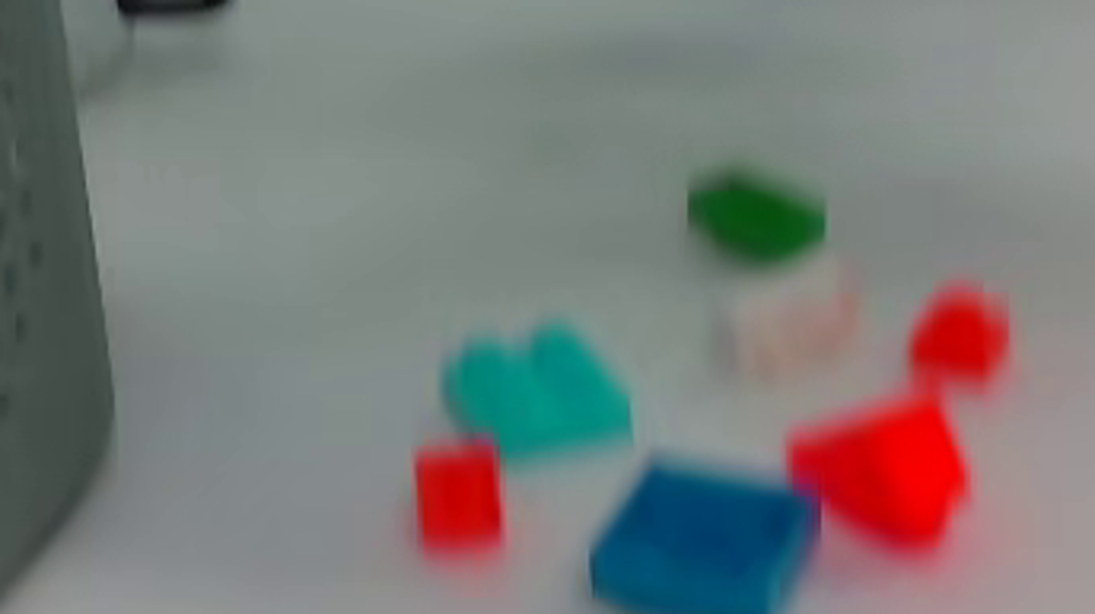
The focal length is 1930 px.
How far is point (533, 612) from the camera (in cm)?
34.2
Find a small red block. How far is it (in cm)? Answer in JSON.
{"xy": [453, 475], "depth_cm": 36.2}
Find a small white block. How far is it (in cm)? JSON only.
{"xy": [784, 322], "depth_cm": 40.5}
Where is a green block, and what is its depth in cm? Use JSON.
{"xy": [749, 217], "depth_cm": 45.1}
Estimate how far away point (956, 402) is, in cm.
39.0
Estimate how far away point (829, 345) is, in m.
0.41
